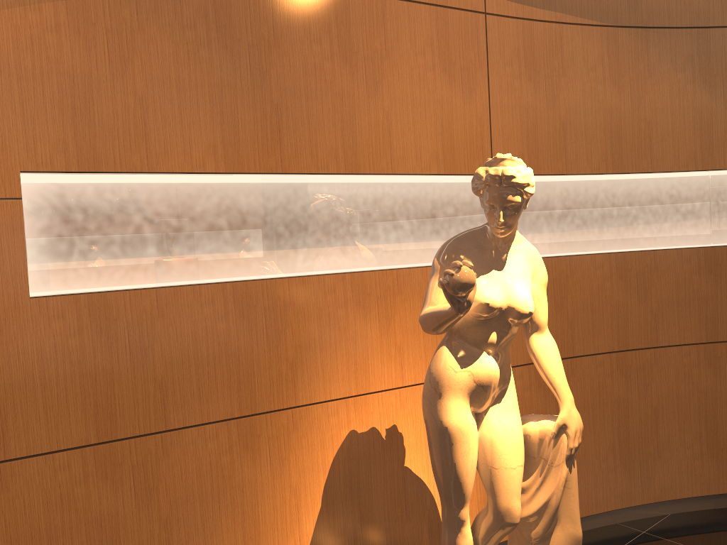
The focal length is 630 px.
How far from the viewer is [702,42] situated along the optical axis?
3300 mm

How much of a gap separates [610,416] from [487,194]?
1791 mm

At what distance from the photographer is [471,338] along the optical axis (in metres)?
2.15

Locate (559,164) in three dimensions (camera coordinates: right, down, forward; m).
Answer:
(0.97, -0.53, 3.12)

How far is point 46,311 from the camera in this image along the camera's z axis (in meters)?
2.06

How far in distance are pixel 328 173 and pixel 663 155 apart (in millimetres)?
1877

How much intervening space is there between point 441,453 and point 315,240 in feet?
3.12

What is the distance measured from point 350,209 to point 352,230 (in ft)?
0.28

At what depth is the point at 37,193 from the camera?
6.70ft

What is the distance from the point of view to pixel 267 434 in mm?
2430

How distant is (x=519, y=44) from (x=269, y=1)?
1259 millimetres

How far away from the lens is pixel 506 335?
218cm

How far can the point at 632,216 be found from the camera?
327 centimetres

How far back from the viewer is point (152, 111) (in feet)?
7.25

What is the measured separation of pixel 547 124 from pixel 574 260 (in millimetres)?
687

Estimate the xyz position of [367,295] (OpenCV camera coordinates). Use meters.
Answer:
(0.02, 0.10, 2.64)

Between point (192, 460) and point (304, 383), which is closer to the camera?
point (192, 460)

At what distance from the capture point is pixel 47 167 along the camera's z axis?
80.8 inches

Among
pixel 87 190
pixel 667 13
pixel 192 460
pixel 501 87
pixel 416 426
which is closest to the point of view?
pixel 87 190

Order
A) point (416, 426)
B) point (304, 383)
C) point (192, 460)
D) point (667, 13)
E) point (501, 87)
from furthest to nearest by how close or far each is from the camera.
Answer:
1. point (667, 13)
2. point (501, 87)
3. point (416, 426)
4. point (304, 383)
5. point (192, 460)

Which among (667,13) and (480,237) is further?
(667,13)

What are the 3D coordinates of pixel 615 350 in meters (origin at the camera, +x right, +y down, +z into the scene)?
(1.31, 0.41, 3.26)

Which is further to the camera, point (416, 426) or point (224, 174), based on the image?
point (416, 426)
